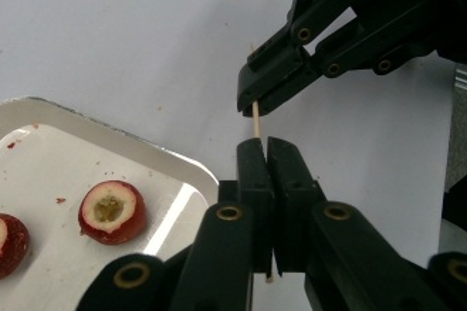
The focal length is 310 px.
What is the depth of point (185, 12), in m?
0.245
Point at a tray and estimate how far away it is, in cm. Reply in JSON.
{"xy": [19, 166], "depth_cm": 17.2}
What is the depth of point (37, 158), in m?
0.175
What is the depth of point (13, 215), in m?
0.159
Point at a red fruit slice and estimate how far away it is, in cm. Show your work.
Position in the image: (112, 206)
Endpoints: (78, 213), (145, 213)
Size in pixels = 145 − 78 = 67 px
Actual size ≈ 3.0 cm
Distance from the camera = focal length × actual size / size in pixels = 310 × 3.0 / 67 = 13.9 cm
